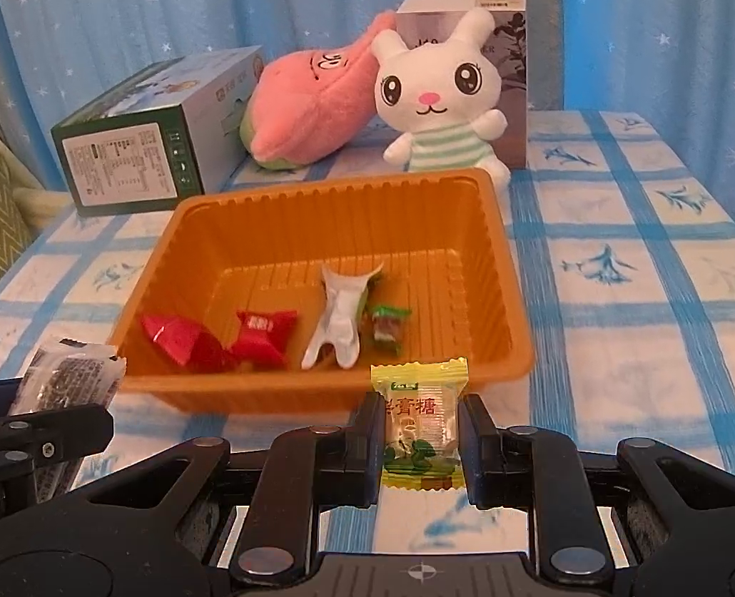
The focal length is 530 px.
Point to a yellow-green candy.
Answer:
(419,421)

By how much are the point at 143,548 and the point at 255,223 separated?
1.353ft

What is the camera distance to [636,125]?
63.1cm

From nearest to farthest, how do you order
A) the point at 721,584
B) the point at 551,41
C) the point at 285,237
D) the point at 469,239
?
1. the point at 721,584
2. the point at 469,239
3. the point at 285,237
4. the point at 551,41

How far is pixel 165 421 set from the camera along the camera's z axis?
0.359m

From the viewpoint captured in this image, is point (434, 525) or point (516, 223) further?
point (516, 223)

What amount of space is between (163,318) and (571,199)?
1.281 ft

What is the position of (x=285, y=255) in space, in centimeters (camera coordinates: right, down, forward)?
(-7.3, -3.7, 46.6)

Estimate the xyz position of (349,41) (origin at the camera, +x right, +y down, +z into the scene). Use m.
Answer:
(-0.036, -0.407, 0.779)

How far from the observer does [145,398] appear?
37.8 centimetres

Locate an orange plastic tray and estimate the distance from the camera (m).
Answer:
(496, 242), 0.353 m

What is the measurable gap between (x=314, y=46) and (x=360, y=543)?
74.9 cm

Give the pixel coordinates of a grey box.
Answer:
(493, 15)

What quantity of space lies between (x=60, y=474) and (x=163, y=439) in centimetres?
20.9

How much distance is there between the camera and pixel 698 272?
0.387 m

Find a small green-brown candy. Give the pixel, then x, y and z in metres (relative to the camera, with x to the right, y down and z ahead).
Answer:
(388,324), at (0.015, 0.019, 0.377)

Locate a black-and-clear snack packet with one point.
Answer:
(66, 379)

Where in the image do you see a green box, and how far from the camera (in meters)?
[137,154], 0.554 meters

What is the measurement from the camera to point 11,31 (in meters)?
0.998

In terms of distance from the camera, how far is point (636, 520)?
7.2 cm

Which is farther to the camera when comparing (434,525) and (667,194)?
(667,194)

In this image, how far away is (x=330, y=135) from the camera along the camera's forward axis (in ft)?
1.927

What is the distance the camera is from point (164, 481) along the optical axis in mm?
83
